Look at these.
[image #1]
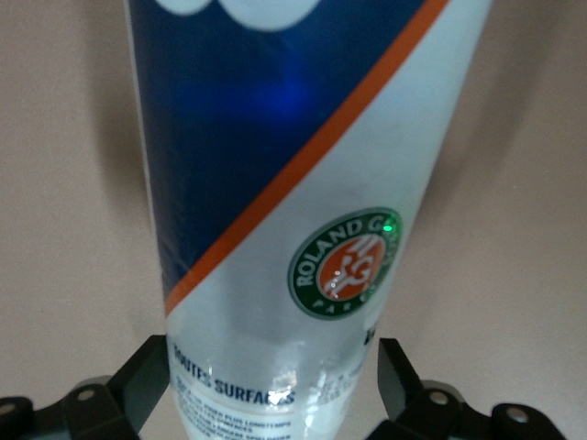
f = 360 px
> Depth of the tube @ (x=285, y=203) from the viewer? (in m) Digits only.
0.065
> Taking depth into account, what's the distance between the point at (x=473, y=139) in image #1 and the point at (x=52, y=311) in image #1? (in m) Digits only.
0.208
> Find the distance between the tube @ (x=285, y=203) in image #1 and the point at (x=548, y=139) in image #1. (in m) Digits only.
0.125
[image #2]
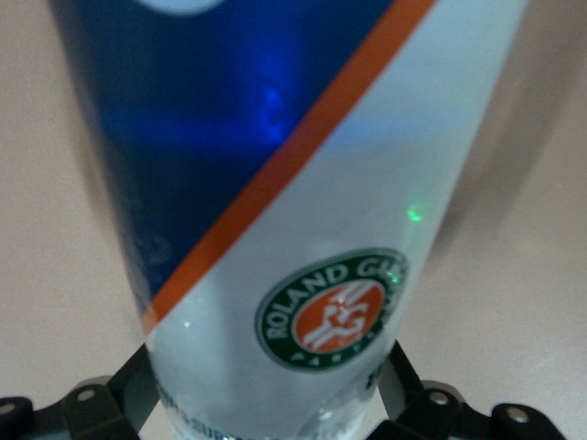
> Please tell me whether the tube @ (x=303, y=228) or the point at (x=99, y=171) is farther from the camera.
point at (x=99, y=171)
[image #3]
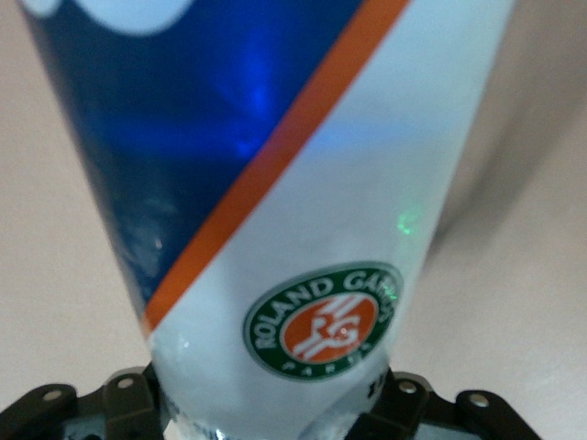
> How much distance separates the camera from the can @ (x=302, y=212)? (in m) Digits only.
0.062
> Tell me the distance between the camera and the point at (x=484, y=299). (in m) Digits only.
0.156
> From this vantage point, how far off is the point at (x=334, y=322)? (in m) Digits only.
0.076
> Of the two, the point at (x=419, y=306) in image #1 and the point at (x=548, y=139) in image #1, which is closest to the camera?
point at (x=548, y=139) in image #1
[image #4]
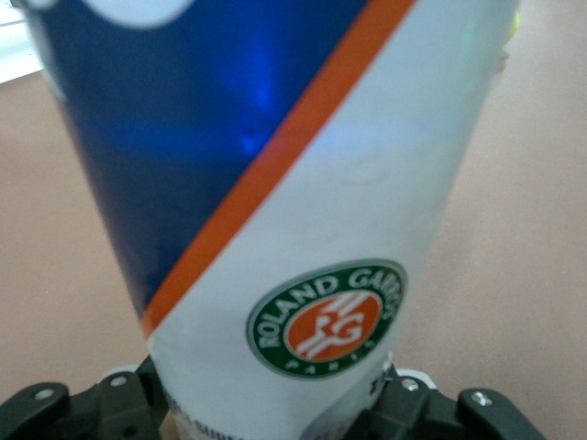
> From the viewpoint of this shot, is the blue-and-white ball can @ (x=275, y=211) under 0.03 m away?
No.
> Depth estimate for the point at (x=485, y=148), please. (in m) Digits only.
0.331
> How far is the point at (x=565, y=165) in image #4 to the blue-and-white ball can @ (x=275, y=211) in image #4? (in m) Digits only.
0.355
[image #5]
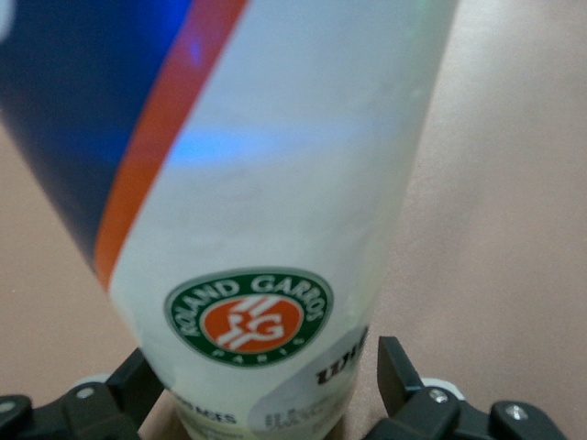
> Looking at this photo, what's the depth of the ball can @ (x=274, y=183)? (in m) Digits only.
0.057
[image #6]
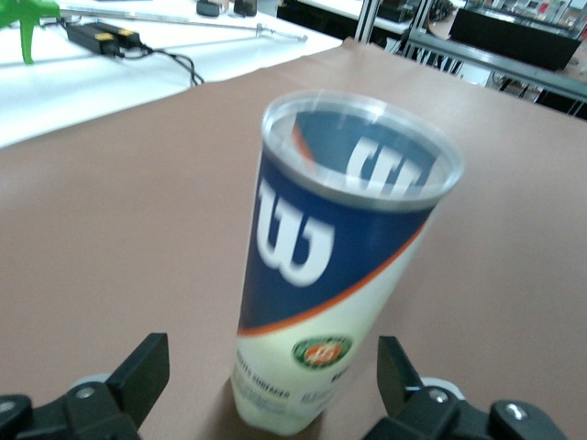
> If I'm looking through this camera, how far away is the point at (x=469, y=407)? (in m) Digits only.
0.106
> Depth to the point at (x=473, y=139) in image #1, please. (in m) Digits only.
0.135
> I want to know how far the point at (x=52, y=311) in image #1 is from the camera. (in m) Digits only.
0.176
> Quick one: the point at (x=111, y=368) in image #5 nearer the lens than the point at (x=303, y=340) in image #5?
No.
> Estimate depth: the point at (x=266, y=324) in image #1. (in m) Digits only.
0.082
